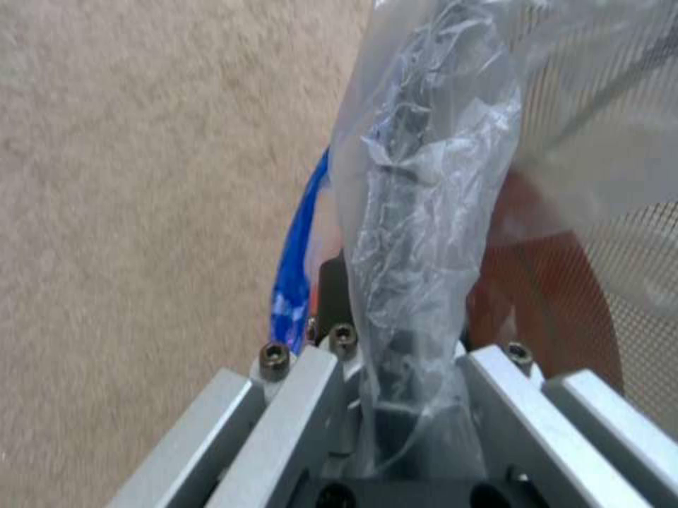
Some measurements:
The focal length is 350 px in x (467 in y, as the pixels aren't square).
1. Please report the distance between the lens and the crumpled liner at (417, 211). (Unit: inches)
3.8 inches
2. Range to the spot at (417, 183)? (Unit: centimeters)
9.7 centimeters
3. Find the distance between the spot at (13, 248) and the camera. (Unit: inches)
10.3 inches
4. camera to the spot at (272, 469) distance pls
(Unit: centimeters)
6.2 centimeters
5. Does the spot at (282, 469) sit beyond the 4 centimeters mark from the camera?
yes
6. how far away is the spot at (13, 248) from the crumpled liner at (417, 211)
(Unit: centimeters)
31.7 centimeters
